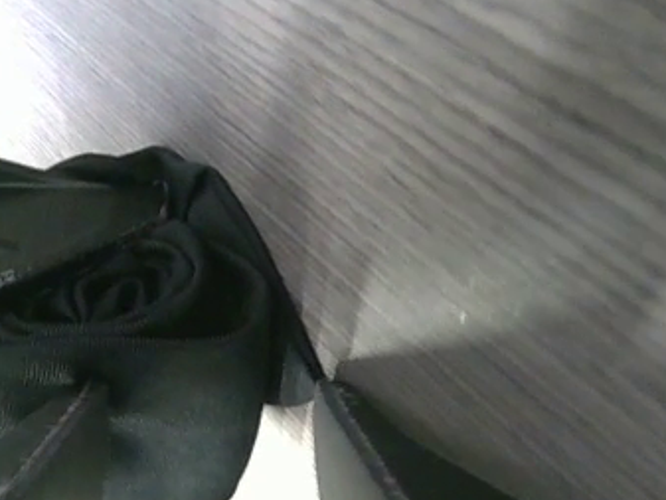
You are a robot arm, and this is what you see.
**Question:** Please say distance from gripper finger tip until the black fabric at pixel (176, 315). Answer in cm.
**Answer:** 1.8 centimeters.

